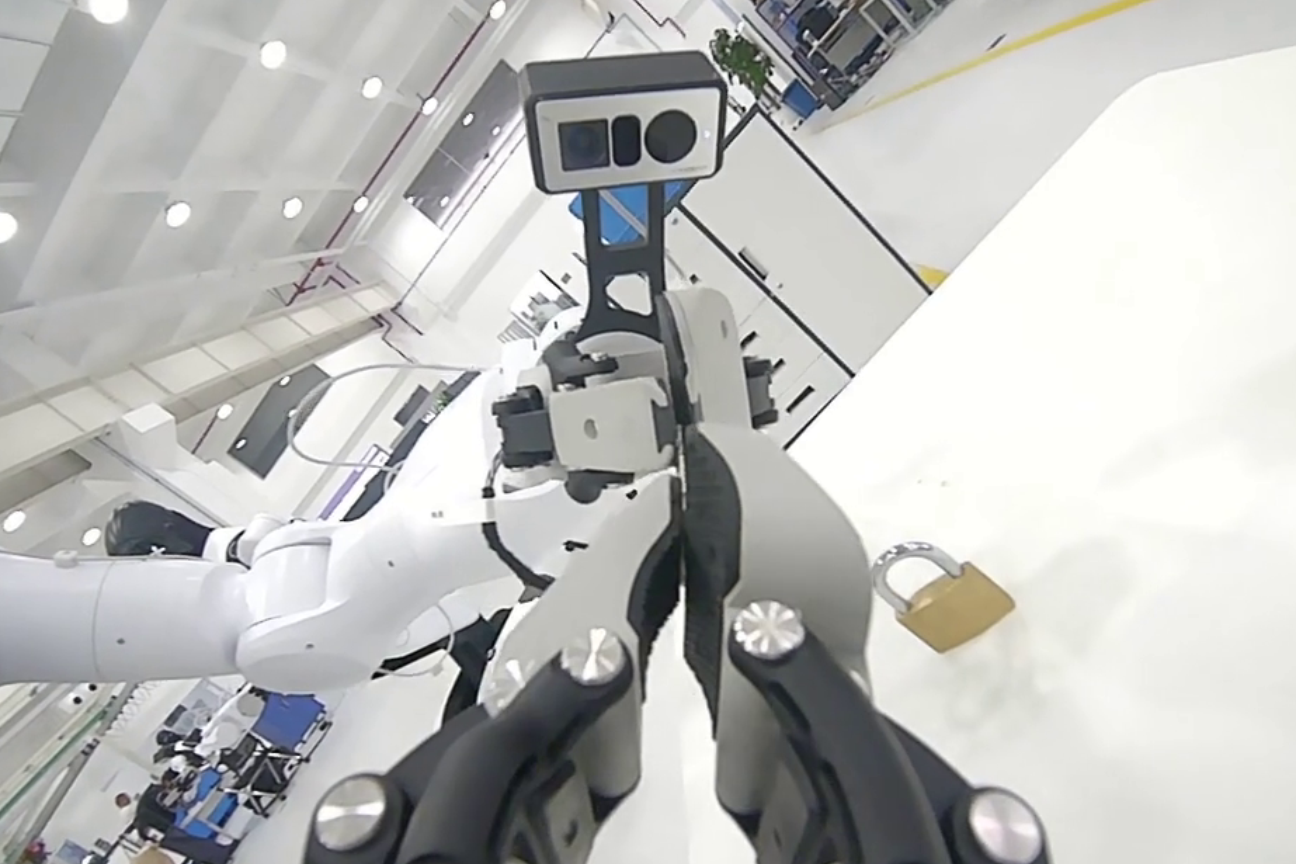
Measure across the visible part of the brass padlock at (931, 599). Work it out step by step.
Actual span ≈ 4.2 cm
Opposite edges: (908, 630), (962, 562)
Apparent span = √((962 - 908)² + (630 - 562)²) = 87 px
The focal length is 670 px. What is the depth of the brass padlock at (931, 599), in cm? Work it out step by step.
Distance = focal length × actual span / apparent span = 670 × 4.2 / 87 = 32.3 cm
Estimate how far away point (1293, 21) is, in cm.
160.0
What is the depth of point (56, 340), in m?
4.320
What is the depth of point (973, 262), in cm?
54.9
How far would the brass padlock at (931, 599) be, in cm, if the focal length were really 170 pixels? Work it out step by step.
Distance = focal length × actual span / apparent span = 170 × 4.2 / 87 = 8.2 cm
